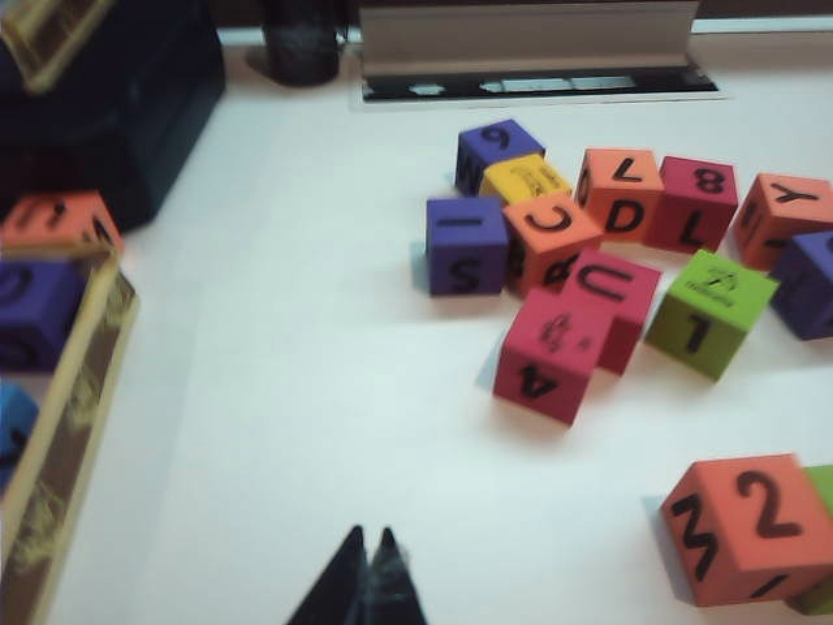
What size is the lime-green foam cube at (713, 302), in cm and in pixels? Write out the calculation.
Actual size ≈ 6.8 cm
Edge pixels: (680, 359), (737, 263)
Size in pixels = √((737 - 680)² + (359 - 263)²) = 112 px
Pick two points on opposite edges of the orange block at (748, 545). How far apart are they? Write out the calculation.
Actual size ≈ 6.4 cm
Edge pixels: (741, 459), (754, 600)
Size in pixels = √((754 - 741)² + (600 - 459)²) = 142 px
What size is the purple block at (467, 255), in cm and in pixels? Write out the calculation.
Actual size ≈ 6.5 cm
Edge pixels: (467, 198), (467, 293)
Size in pixels = 293 - 198 = 95 px
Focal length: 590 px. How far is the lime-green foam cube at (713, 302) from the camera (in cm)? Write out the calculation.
Depth = focal length × actual size / size in pixels = 590 × 6.8 / 112 = 35.8 cm
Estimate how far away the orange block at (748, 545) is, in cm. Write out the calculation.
Depth = focal length × actual size / size in pixels = 590 × 6.4 / 142 = 26.6 cm
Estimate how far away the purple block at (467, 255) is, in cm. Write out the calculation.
Depth = focal length × actual size / size in pixels = 590 × 6.5 / 95 = 40.4 cm
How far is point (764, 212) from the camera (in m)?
0.415
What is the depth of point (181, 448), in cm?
32.9
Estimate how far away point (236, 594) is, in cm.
27.8
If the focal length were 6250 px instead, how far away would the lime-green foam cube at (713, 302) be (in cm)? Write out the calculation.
Depth = focal length × actual size / size in pixels = 6250 × 6.8 / 112 = 379.5 cm
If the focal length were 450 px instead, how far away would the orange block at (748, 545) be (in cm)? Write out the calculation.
Depth = focal length × actual size / size in pixels = 450 × 6.4 / 142 = 20.3 cm
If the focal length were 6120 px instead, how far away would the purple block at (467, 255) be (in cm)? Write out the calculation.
Depth = focal length × actual size / size in pixels = 6120 × 6.5 / 95 = 418.7 cm
